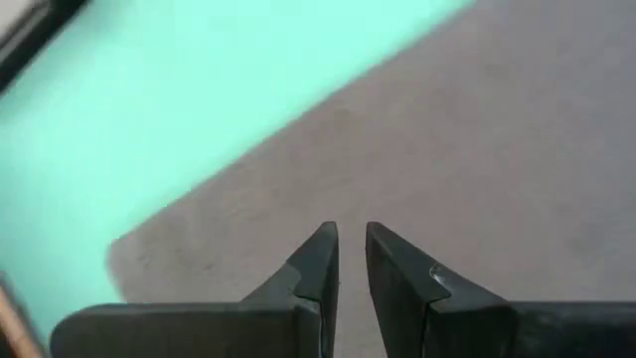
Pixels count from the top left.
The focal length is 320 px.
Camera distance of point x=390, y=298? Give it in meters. 0.078 meters, roughly.
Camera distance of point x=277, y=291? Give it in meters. 0.062 meters, roughly.
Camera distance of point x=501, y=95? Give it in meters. 0.177 meters, roughly.
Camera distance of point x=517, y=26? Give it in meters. 0.182 meters, roughly.
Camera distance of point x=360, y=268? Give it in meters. 0.174 meters, roughly.
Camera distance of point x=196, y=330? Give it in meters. 0.036 meters, roughly.
